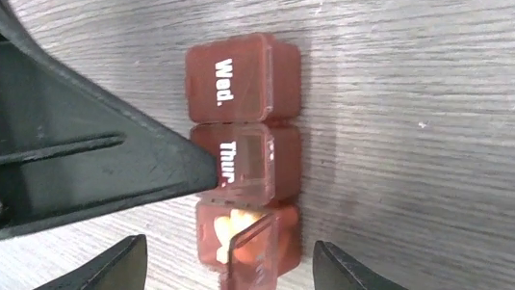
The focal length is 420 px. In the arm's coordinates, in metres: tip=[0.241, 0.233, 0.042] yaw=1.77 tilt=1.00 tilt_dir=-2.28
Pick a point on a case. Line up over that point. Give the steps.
Case: at (242, 66)
Where the gripper would land: (275, 236)
Offset right in the picture ≈ 0.005 m (as if seen from straight overhead; perspective puts the point's pixel left of the landing spot)
Offset up in the picture ≈ 0.063 m
Picture right, in the arm's axes = (cos(yaw), sin(yaw)) = (cos(1.77), sin(1.77)) = (-0.198, 0.980)
Picture up, in the arm's axes = (-sin(yaw), cos(yaw)) = (-0.980, -0.198)
Move = offset right * picture right + offset up * picture up = 0.005 * (-0.198, 0.980) + 0.063 * (-0.980, -0.198) = (-0.063, -0.008) m
Target = tip + move = (0.241, 0.233) + (-0.063, -0.008) = (0.178, 0.225) m
Length of the move = sqrt((-0.063)^2 + (-0.008)^2) = 0.064 m
Lined up before moving (within 0.02 m)? 0.064 >= 0.02, so no
